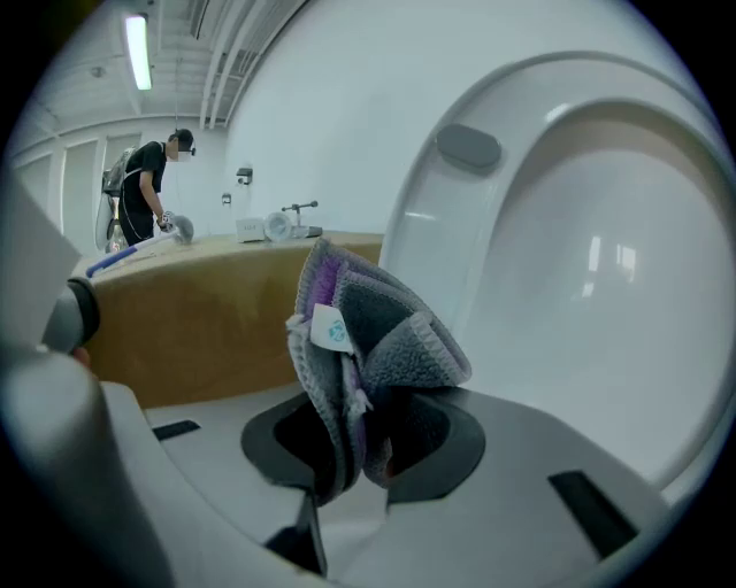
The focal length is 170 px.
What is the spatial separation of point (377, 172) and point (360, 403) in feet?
1.395

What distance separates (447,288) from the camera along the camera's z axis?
0.088 meters

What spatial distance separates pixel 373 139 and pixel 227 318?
460mm

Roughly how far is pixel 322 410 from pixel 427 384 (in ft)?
0.161

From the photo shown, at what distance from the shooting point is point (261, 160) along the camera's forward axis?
30.95 inches

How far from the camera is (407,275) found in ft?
0.338

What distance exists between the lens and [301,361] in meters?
0.069

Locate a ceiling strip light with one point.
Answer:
(137, 52)

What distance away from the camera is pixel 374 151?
342mm

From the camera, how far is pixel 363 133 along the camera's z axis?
1.142 ft

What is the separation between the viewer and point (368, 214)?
1.271 ft

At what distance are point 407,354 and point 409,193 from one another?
0.297 feet

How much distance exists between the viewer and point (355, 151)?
37.5 cm

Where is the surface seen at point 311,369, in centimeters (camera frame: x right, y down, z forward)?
(-2.5, 3.4, 7.0)

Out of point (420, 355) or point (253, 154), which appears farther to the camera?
point (253, 154)

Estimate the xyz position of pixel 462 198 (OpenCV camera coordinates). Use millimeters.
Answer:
(49, -48, 77)

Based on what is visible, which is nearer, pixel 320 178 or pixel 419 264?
pixel 419 264

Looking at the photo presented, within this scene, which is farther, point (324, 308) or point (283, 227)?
point (283, 227)
